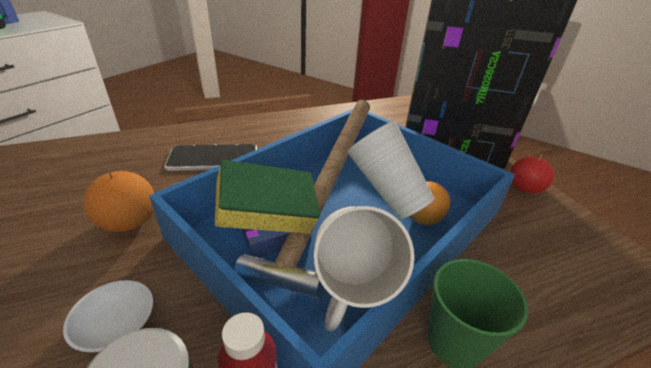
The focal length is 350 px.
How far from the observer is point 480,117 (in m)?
0.613

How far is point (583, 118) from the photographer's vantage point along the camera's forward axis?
7.775ft

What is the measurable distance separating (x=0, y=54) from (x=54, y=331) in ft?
4.350

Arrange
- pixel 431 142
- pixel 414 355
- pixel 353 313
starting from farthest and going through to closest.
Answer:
pixel 431 142, pixel 353 313, pixel 414 355

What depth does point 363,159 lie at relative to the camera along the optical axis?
17.47 inches

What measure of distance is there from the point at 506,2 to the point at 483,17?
0.033 meters

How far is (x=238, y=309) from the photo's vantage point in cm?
36.1

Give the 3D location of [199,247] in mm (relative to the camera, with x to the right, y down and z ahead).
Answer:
(-133, 67, 371)

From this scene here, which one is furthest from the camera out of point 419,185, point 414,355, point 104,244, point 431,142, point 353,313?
point 431,142

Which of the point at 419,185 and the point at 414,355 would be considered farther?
the point at 419,185

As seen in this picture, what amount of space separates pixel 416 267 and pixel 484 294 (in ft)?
0.257

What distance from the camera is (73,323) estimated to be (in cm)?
36.1

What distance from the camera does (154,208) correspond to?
44.2cm

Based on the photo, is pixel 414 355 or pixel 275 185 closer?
pixel 414 355

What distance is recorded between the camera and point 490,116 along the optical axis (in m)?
0.607

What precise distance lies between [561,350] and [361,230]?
0.249 metres

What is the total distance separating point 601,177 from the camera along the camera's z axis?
222.9 centimetres

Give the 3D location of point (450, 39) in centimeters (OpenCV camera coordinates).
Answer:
(19.6, -22.7, 55.2)

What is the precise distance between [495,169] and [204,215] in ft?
1.412

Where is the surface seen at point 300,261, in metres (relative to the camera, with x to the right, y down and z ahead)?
(-0.032, 0.100, 0.455)

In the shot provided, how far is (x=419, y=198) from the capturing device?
0.435 meters

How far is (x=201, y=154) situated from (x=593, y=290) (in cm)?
62.3

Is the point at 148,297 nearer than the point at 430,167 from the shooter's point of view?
Yes
